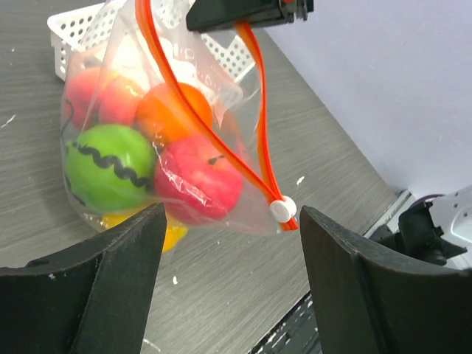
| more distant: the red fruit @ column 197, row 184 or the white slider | The red fruit. |
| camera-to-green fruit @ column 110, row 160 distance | 233 millimeters. |
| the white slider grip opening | 16 millimeters. |
